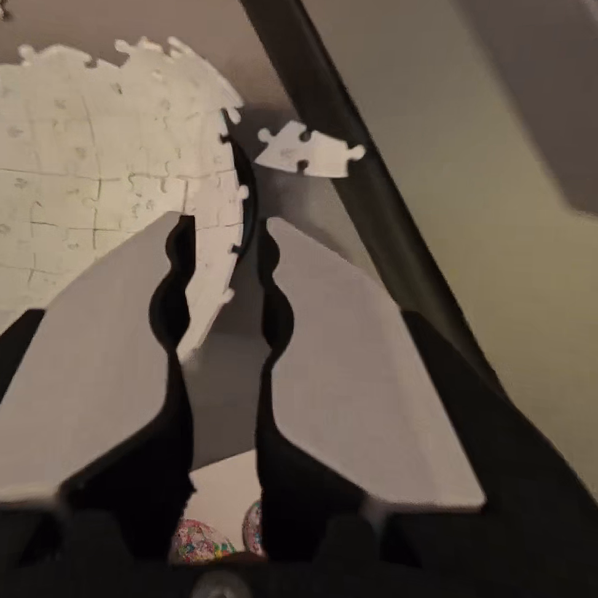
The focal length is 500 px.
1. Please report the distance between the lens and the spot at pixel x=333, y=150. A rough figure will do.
about 22 centimeters
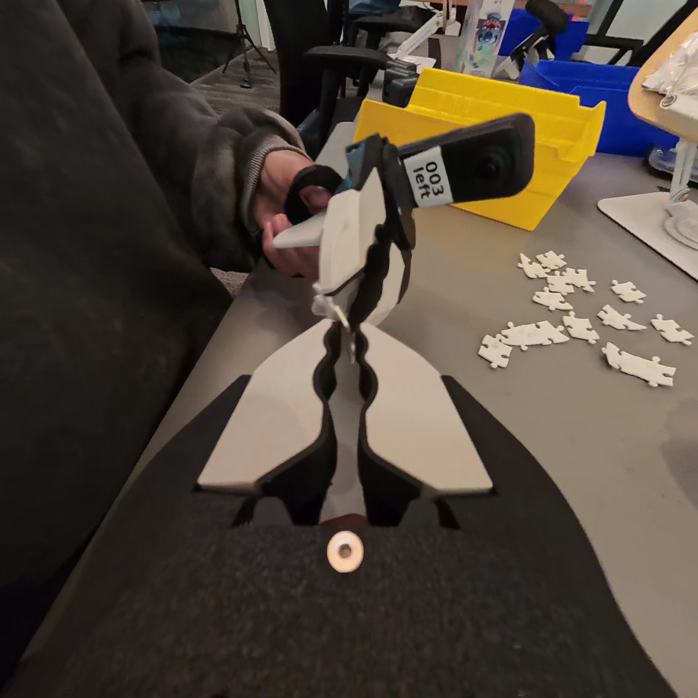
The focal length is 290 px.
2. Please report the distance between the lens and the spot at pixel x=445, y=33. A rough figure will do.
about 144 centimeters
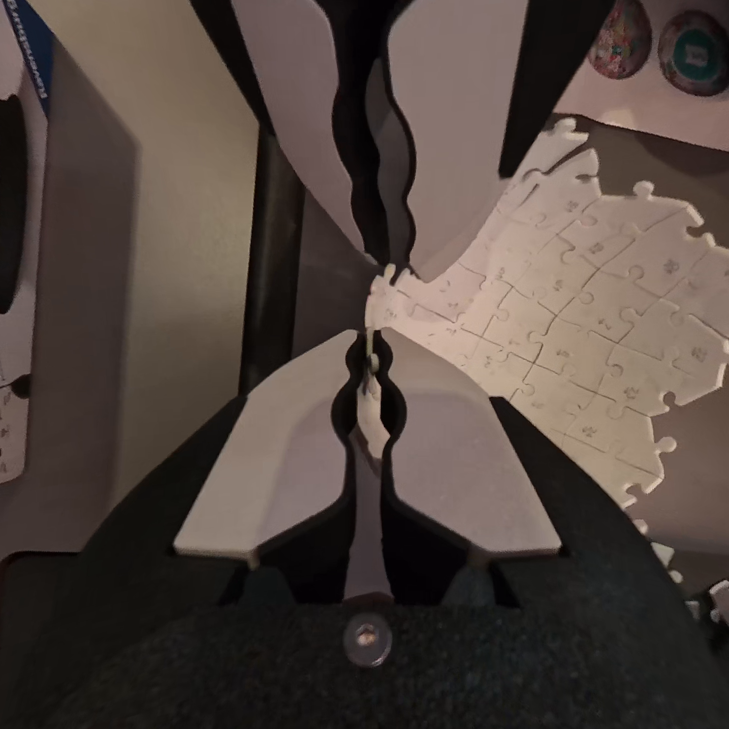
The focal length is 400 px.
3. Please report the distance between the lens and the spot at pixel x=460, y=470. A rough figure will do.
about 8 centimeters
